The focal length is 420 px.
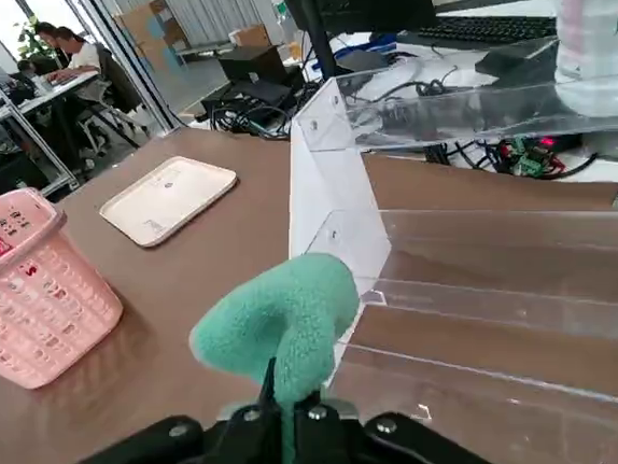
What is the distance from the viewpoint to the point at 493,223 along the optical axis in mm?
471

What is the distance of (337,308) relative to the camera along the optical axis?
0.481ft

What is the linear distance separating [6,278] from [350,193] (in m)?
0.391

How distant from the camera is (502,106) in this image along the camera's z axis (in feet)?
0.870

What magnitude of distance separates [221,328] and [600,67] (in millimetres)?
240

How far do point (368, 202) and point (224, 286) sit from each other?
243 millimetres

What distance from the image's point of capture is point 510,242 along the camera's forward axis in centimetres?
44.1

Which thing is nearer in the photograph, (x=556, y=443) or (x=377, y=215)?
(x=556, y=443)

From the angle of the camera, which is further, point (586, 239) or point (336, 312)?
point (586, 239)

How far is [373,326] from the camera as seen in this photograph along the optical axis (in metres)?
0.427

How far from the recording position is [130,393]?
0.484 meters

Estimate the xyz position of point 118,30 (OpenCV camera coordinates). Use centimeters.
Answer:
(-48.7, -51.7, 107.5)

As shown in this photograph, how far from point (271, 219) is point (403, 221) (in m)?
0.218

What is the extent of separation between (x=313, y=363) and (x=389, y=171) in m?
0.541

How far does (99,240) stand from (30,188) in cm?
19.9

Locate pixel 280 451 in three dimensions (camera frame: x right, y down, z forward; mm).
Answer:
(-8, 62, 117)

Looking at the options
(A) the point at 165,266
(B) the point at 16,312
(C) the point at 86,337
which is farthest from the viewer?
(A) the point at 165,266

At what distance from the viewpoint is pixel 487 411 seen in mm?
323

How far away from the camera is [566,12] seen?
0.221 m

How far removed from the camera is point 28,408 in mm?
531

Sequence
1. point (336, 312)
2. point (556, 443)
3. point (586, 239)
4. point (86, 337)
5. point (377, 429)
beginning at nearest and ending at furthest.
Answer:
1. point (377, 429)
2. point (336, 312)
3. point (556, 443)
4. point (586, 239)
5. point (86, 337)

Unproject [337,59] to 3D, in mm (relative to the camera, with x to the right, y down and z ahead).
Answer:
(76, -457, 1099)

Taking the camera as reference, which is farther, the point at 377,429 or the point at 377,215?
the point at 377,215
